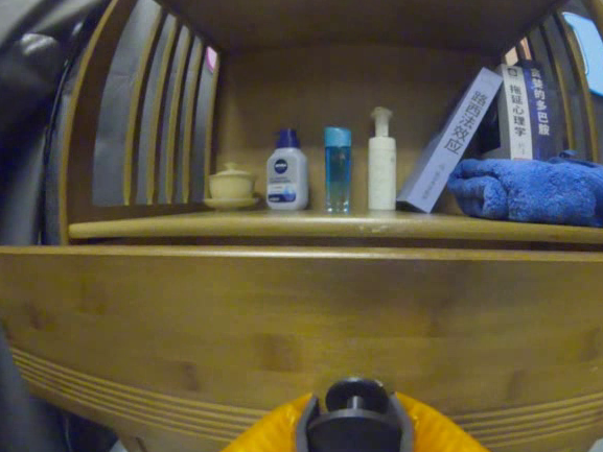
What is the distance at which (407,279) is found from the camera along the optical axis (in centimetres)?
13.3

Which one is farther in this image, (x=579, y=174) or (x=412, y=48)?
(x=412, y=48)

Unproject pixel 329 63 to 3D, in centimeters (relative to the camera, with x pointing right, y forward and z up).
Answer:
(3.8, 56.8, 34.9)

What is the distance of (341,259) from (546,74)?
18.37 inches

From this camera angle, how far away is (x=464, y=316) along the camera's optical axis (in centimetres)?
12.8

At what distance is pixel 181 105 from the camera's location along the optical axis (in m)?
0.47

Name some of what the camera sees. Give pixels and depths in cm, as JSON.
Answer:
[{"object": "drawer knob", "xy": [353, 435], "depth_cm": 9.7}]

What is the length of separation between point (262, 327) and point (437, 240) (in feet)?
0.47

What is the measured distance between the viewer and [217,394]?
0.480 ft

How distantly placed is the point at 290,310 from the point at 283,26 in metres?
0.56

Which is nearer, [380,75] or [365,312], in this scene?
[365,312]

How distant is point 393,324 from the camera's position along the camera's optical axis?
0.13 m

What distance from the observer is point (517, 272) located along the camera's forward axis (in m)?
0.12

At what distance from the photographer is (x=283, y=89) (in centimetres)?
58.3

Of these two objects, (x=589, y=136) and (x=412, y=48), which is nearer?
(x=589, y=136)

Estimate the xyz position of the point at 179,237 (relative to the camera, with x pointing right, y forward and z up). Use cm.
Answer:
(-9.7, 25.9, -0.8)

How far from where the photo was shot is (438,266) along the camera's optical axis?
13.0 centimetres

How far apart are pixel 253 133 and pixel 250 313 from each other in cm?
51.3
